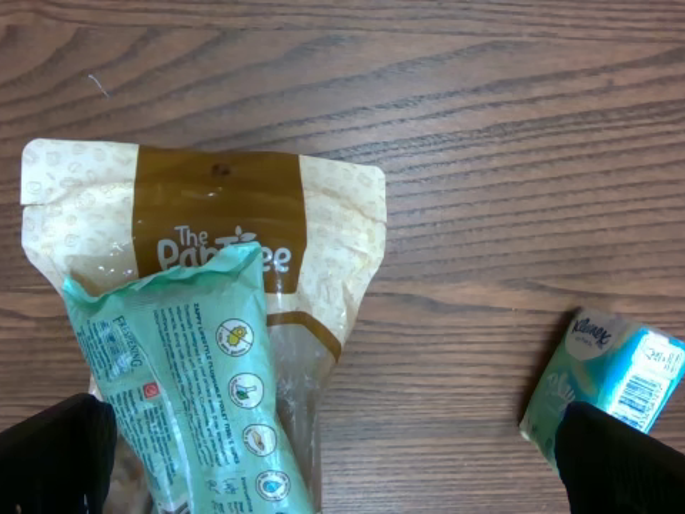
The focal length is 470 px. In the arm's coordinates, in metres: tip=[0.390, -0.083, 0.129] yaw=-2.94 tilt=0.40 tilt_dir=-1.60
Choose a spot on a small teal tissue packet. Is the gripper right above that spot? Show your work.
Small teal tissue packet: at (617, 369)
Spot straight below the gripper: (305, 321)
Error right in the picture: about 0.131 m
Error up in the picture: about -0.019 m
Picture right, in the arm's axes = (cos(yaw), sin(yaw)) = (cos(-2.94), sin(-2.94)) = (-0.980, -0.200)
Picture up, in the arm's axes = (-sin(yaw), cos(yaw)) = (0.200, -0.980)
Move = error right * picture right + error up * picture up = 0.131 * (-0.980, -0.200) + (-0.019) * (0.200, -0.980) = (-0.132, -0.008) m
New position = tip + move = (0.390, -0.083) + (-0.132, -0.008) = (0.258, -0.091) m
Distance to move = sqrt((-0.132)^2 + (-0.008)^2) = 0.132 m
Lined up (within 0.02 m)? 0.132 >= 0.02, so no
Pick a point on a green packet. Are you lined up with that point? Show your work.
Green packet: at (169, 330)
Spot straight below the gripper: (305, 321)
Error right in the picture: about -0.048 m
Error up in the picture: about 0.005 m
Picture right, in the arm's axes = (cos(yaw), sin(yaw)) = (cos(-2.94), sin(-2.94)) = (-0.980, -0.200)
Picture up, in the arm's axes = (-sin(yaw), cos(yaw)) = (0.200, -0.980)
Move = error right * picture right + error up * picture up = -0.048 * (-0.980, -0.200) + 0.005 * (0.200, -0.980) = (0.048, 0.005) m
New position = tip + move = (0.390, -0.083) + (0.048, 0.005) = (0.438, -0.078) m
Distance to move = sqrt(0.048^2 + 0.005^2) = 0.048 m
Lined up (within 0.02 m)? 0.048 >= 0.02, so no
